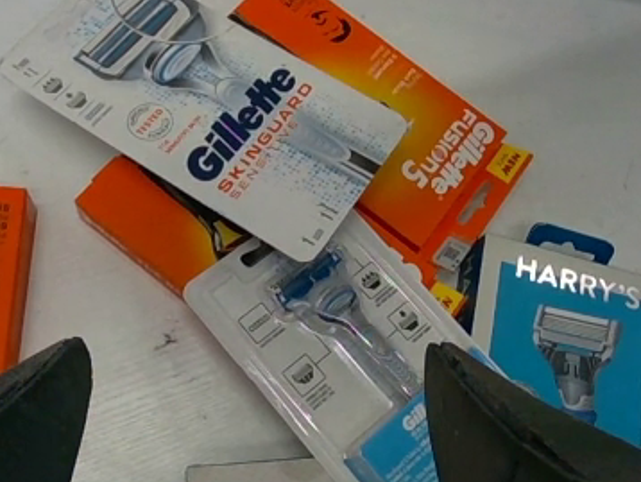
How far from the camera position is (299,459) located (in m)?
0.332

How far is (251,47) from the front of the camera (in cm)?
39.3

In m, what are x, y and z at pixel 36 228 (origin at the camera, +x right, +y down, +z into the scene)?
(-0.156, -0.007, 0.378)

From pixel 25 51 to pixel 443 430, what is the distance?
32.7cm

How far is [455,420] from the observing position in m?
0.124

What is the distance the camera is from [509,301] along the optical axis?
0.384m

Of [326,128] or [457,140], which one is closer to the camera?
[326,128]

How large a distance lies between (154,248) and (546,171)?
25.5 cm

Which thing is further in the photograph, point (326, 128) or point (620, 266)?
point (620, 266)

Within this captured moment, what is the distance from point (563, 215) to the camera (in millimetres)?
452

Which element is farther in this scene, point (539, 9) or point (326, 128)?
point (539, 9)

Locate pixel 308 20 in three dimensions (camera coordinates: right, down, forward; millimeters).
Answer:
(-7, -133, 433)

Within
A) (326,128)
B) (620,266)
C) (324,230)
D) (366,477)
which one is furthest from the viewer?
(620,266)

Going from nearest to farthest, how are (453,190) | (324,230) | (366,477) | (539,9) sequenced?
(366,477)
(324,230)
(453,190)
(539,9)

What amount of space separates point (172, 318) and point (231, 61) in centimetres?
14.3

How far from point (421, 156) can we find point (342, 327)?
121 millimetres

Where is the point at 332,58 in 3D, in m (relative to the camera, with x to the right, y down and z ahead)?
(0.007, -0.109, 0.427)

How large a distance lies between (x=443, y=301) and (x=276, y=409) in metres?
0.114

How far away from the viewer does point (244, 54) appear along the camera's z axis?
15.36 inches

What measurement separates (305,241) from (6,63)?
7.28 inches

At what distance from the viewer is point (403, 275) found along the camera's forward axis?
380 mm

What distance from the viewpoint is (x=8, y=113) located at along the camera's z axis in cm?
39.8

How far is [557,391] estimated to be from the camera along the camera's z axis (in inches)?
14.64
